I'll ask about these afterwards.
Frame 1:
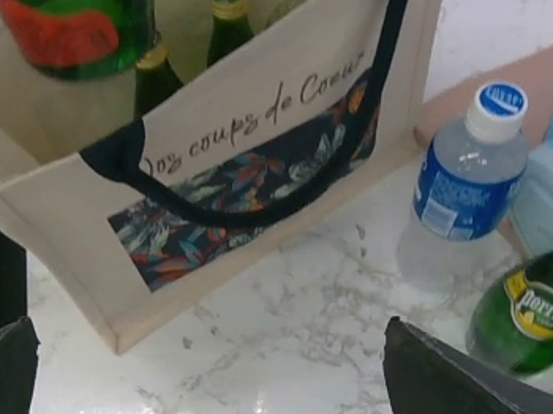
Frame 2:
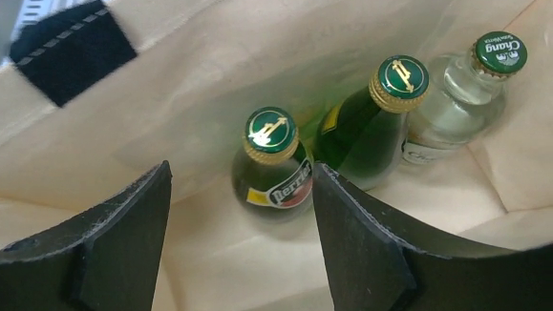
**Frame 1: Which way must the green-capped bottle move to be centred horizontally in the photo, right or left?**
Left

